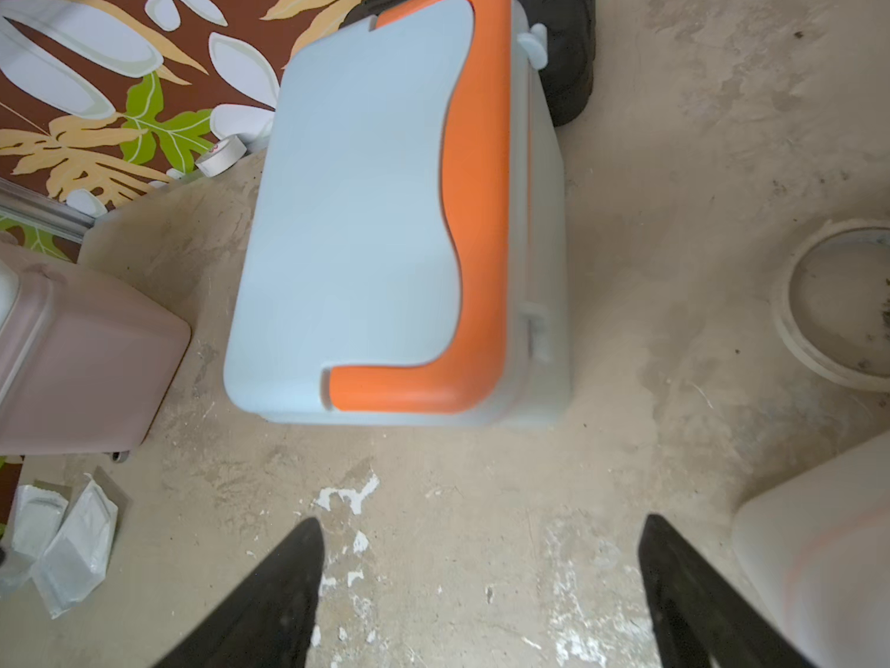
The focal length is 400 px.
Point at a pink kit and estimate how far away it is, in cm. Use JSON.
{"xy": [37, 360], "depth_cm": 34.9}
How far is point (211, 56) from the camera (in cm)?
44.7
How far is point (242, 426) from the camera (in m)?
0.398
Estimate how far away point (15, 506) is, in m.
0.513
